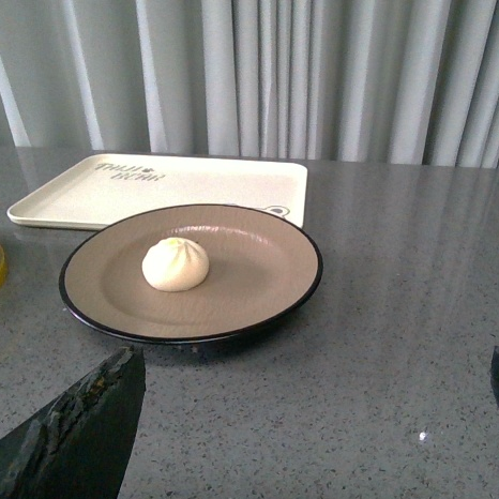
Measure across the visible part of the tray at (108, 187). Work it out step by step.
Physical size ≈ 38.6 cm
Edge pixels: (33, 192), (304, 192)
Size in the image = 304 − 33 = 271 px
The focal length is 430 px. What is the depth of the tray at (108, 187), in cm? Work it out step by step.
Distance = focal length × physical size / size in the image = 430 × 38.6 / 271 = 61.2 cm
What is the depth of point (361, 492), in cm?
24.5
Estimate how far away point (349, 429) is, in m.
0.28
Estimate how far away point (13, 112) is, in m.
0.78
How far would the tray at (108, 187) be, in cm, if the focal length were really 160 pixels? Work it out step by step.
Distance = focal length × physical size / size in the image = 160 × 38.6 / 271 = 22.8 cm
